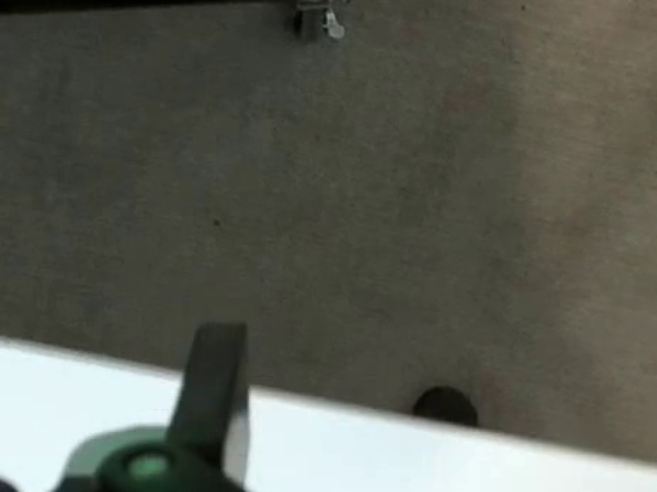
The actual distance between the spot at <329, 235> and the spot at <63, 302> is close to 1.0 feet.
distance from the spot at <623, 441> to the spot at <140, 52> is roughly 2.4 feet
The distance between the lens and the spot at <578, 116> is 4.1 feet.
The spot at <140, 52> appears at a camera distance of 3.9 feet.
